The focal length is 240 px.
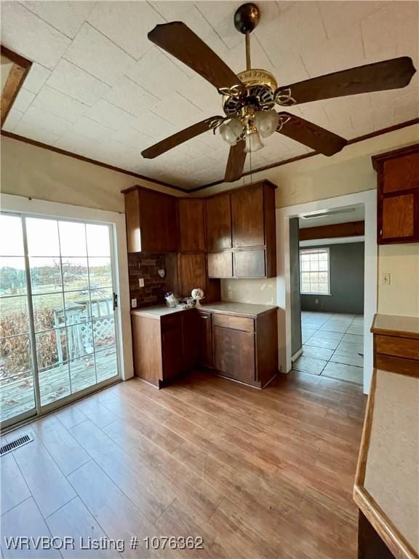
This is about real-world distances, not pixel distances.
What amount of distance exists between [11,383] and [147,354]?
4.38ft

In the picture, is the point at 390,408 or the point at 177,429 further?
the point at 177,429

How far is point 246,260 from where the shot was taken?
305 centimetres

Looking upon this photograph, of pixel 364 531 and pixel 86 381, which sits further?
pixel 86 381

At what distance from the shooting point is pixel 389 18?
3.98 feet

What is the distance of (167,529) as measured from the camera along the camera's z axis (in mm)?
1344

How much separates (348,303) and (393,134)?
5.63 m

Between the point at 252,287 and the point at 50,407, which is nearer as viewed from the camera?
the point at 50,407

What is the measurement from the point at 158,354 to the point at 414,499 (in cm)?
256

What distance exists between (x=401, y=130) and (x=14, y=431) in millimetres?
4580

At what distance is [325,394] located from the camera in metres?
2.63

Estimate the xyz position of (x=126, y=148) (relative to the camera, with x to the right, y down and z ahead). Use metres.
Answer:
(-0.86, -1.36, 2.45)

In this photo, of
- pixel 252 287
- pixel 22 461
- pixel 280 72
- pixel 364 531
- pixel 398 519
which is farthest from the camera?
pixel 252 287

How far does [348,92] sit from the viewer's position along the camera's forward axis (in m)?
1.11

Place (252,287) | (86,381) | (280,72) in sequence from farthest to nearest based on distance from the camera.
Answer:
(252,287), (86,381), (280,72)

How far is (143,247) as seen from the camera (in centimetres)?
297

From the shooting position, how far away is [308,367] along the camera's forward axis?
3.31 m

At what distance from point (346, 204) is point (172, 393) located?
2898 millimetres

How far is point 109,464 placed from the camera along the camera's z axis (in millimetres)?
1802

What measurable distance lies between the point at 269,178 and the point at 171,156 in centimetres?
130

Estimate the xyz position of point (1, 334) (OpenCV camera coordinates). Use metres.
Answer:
(-1.91, 0.50, 2.16)

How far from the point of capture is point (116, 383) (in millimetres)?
3018

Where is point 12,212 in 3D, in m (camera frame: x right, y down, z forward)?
(-1.84, -0.62, 2.20)
